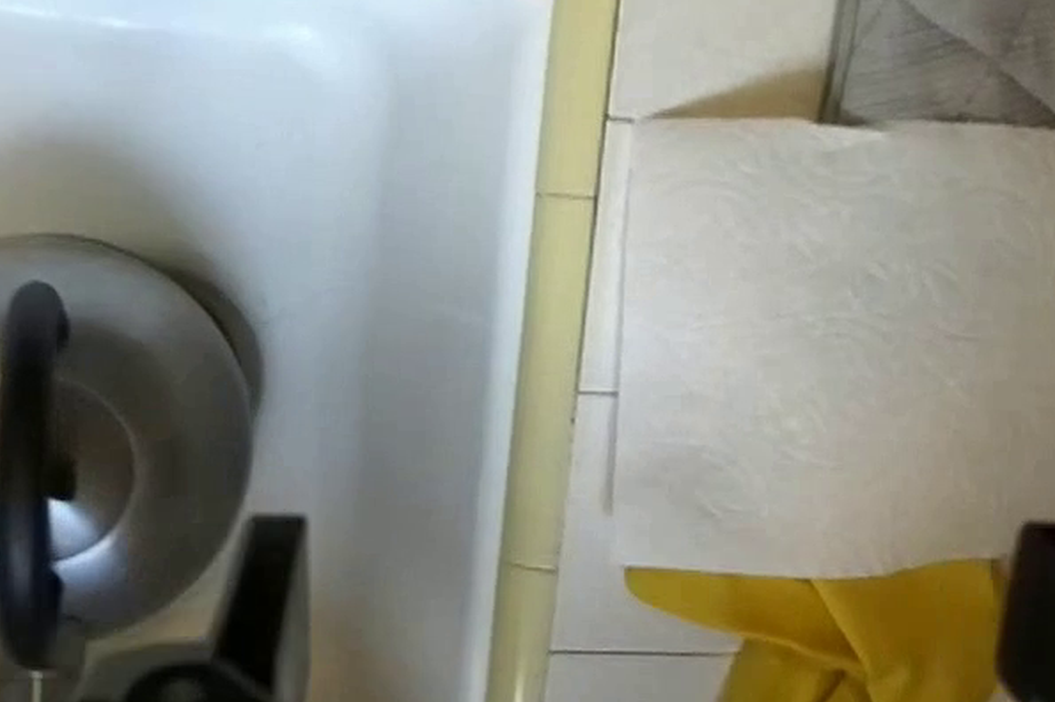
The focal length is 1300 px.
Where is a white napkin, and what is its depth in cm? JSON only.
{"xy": [944, 314], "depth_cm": 49.9}
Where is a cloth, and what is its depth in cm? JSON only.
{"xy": [859, 686], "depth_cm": 54.4}
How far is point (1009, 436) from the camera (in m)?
0.52
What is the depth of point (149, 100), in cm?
62.4
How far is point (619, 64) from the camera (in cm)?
49.9
